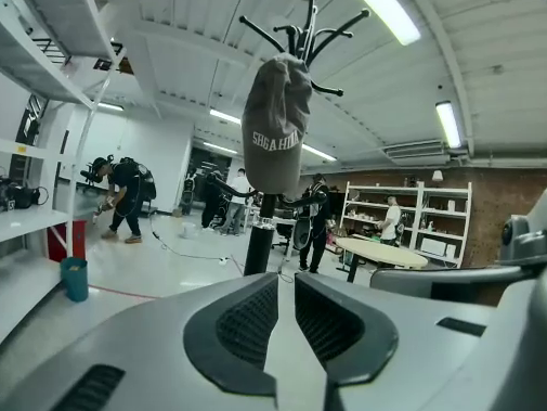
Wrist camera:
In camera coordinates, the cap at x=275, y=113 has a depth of 21.9 cm.
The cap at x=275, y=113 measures 10.8 cm across.
